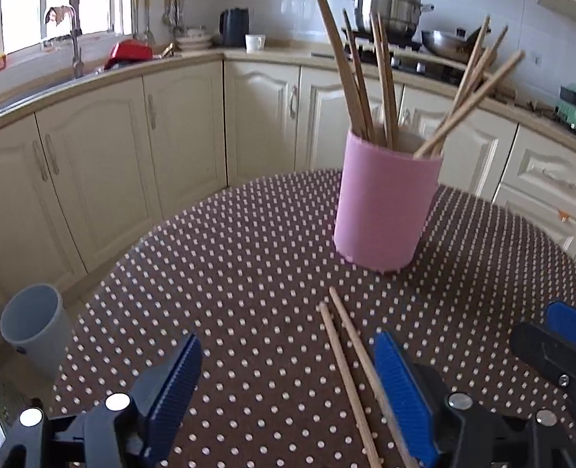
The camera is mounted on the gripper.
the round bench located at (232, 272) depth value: 26.1 centimeters
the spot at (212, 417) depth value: 16.1 centimeters
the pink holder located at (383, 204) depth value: 22.9 centimeters
